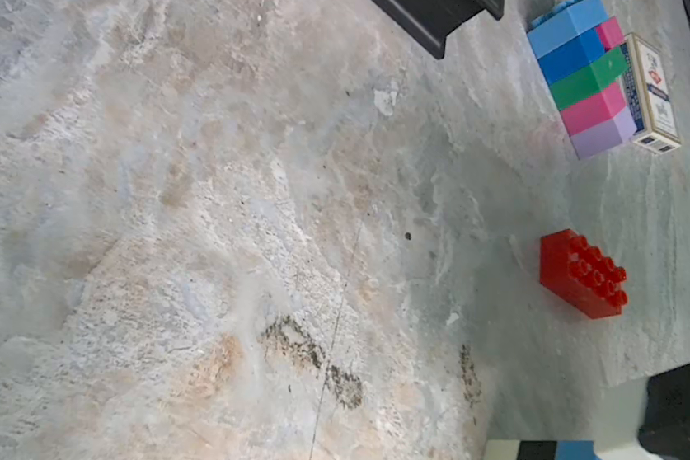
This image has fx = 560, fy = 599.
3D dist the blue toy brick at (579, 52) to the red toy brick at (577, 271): 6 in
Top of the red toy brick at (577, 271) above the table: 1 in
